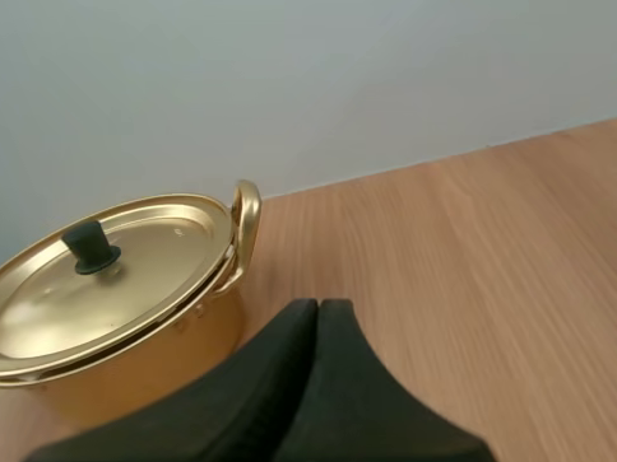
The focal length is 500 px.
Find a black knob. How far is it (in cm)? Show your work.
Location: (87, 241)
Edges: (80, 224), (102, 268)
Size in the image = sqrt((102 - 80)^2 + (268 - 224)^2) = 49 px
Actual size: about 2.9 cm
Depth = focal length * actual size / size in the image = 500 * 2.9 / 49 = 29.6 cm
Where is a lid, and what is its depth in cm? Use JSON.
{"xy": [108, 275], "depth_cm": 28.9}
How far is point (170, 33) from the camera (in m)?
0.419
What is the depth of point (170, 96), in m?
0.446
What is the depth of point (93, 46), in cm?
41.8
